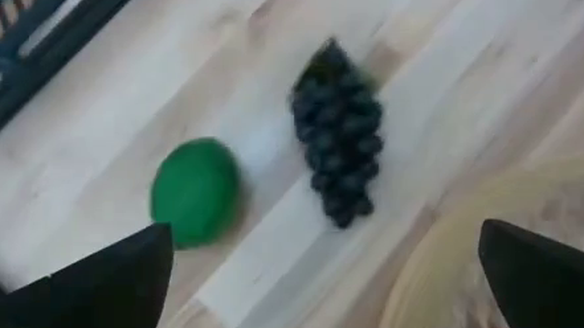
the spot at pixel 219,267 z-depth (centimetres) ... 35.5
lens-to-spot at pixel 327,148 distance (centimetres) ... 32.2
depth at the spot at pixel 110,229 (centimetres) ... 36.3
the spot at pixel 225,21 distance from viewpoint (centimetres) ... 39.0
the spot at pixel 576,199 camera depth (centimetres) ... 35.1
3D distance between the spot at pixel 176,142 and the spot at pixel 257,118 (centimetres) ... 7.3
